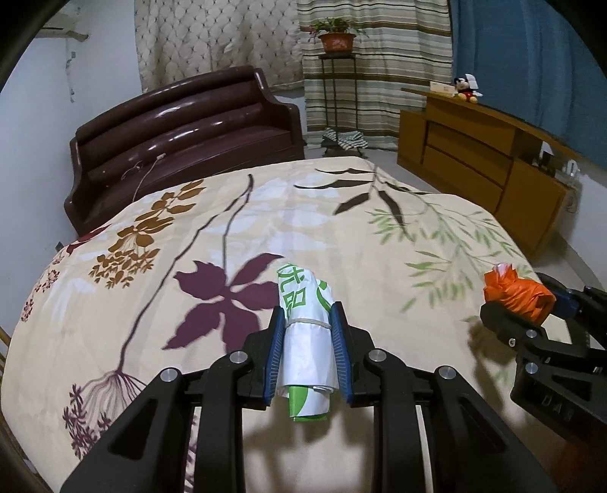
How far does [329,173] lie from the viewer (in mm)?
380

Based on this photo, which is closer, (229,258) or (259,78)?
(229,258)

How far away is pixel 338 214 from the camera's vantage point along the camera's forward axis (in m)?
0.26

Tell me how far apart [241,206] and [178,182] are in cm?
131.5

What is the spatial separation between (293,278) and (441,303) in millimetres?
125

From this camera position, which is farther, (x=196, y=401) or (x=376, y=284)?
(x=376, y=284)

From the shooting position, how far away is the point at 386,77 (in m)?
1.52

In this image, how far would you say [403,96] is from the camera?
1.58 m

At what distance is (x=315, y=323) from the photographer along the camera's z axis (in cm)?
10.9

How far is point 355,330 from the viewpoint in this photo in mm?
97

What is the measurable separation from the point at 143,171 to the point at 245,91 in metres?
1.14

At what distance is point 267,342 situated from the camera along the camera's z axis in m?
0.09

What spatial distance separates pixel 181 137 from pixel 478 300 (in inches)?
81.03

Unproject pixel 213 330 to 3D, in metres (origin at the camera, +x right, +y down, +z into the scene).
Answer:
(-0.072, 0.058, 0.163)

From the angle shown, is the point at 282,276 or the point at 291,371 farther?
the point at 282,276

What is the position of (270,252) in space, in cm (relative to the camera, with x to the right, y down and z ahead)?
(-3.5, -0.2, 22.1)

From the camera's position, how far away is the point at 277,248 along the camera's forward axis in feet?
0.74

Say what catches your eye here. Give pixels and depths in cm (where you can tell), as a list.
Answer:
- dark maroon padded leather sofa (196, 125): 159.1 cm
- thin metal stand (337, 56): 132.5 cm
- rubber band (308, 321)
